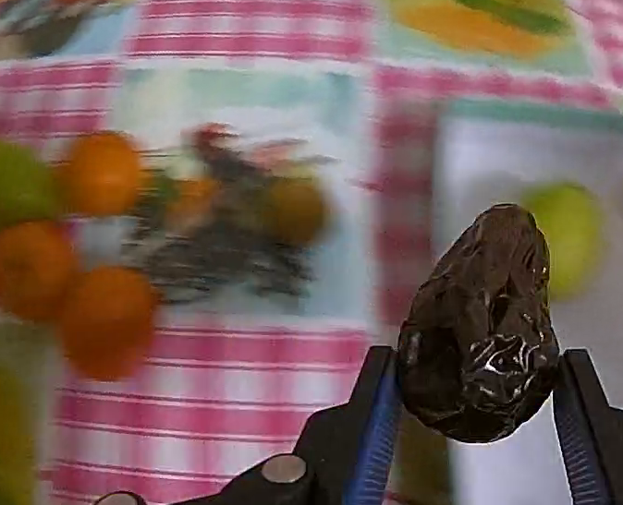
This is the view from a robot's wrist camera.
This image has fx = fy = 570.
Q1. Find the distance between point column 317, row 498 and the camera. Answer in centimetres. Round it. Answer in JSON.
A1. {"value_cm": 8}

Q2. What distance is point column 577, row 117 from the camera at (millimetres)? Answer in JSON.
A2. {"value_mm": 218}

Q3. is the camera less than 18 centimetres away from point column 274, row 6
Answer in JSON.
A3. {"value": false}

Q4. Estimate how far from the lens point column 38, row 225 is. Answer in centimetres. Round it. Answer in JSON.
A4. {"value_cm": 20}

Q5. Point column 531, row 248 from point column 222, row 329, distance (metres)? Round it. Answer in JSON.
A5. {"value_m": 0.13}

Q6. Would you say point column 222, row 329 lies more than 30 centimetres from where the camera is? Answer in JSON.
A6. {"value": false}

